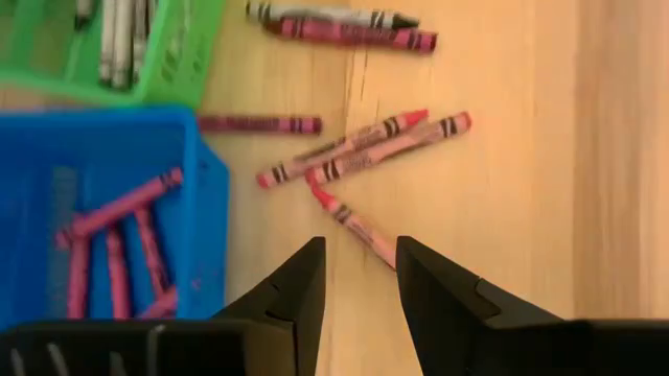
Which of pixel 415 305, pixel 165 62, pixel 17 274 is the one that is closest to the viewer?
pixel 415 305

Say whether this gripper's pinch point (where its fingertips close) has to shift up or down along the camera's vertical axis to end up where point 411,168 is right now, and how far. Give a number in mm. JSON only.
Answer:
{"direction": "up", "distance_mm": 29}

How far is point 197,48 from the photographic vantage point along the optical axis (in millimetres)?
171

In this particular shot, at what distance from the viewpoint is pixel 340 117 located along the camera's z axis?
0.18 meters

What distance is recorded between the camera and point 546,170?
0.527ft

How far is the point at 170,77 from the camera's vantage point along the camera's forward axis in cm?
15.1

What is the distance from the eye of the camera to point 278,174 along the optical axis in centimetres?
17.6

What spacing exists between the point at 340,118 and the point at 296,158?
31 mm

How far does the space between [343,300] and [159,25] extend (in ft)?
0.48

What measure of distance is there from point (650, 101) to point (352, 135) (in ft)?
0.46

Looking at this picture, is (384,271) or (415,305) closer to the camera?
(415,305)

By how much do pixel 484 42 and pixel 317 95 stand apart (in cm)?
8.8

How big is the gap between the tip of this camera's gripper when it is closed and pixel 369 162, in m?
0.07

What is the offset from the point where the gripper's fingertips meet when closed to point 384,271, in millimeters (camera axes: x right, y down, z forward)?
(16, 22, 59)

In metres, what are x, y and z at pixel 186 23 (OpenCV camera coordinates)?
(-0.066, -0.076, 0.154)

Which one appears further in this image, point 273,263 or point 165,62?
point 273,263

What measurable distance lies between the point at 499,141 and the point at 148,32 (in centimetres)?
19.5

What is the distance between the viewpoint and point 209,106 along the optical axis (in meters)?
0.19

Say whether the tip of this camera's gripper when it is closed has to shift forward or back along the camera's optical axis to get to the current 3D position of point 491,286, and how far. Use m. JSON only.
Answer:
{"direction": "back", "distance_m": 0.038}

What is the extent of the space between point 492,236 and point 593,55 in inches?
3.91

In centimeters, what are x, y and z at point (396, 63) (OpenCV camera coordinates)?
(3.4, -6.6, 17.5)

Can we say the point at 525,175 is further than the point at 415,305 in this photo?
Yes

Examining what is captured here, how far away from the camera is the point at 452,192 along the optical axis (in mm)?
166

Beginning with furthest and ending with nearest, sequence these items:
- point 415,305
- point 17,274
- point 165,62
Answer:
point 17,274
point 165,62
point 415,305

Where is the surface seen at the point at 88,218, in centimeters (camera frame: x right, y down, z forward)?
(-12.7, 1.5, 17.6)

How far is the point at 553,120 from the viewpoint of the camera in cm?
16.2

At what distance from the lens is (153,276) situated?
176 millimetres
